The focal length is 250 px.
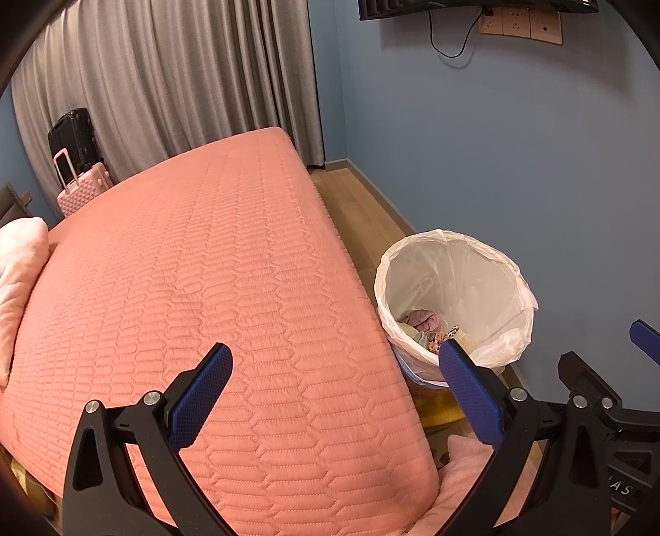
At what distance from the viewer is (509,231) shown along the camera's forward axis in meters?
0.55

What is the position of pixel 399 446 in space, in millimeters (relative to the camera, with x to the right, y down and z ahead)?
(69, 184, 209)

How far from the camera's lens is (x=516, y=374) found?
2.007ft

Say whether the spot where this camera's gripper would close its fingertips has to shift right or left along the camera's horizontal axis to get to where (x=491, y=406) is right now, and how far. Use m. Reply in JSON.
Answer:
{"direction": "right", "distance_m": 0.049}

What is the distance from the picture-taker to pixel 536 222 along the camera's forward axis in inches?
17.85

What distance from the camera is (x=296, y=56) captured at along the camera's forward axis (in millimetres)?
1111

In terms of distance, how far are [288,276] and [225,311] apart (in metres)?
0.11

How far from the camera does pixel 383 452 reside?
205 mm

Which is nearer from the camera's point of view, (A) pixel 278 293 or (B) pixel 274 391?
(B) pixel 274 391

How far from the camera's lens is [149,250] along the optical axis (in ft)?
1.52

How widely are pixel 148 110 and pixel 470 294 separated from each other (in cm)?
180.3

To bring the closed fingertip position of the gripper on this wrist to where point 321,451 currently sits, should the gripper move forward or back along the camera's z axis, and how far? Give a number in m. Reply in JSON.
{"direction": "forward", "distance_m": 0.076}

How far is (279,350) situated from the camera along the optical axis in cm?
29.0

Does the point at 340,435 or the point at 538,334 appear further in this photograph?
the point at 538,334

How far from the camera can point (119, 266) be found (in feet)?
1.45

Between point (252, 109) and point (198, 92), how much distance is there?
38.1 cm

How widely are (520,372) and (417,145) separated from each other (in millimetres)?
880

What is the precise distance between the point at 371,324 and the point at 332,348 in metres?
0.06

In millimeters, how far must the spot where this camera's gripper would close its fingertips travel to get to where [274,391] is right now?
173

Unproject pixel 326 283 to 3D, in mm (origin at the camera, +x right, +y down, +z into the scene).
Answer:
(-9, 21, 361)

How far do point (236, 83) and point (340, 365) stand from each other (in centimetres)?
154.0

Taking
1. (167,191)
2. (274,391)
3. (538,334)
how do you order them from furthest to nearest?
(167,191) > (538,334) > (274,391)

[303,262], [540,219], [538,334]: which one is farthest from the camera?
[538,334]

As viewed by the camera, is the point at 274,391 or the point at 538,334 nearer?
the point at 274,391

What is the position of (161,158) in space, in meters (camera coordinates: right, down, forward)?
(-1.099, -0.710, 1.239)

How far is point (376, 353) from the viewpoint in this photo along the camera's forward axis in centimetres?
28.8

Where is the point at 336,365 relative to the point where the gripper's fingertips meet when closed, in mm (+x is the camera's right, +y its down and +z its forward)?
(4, 75, 143)
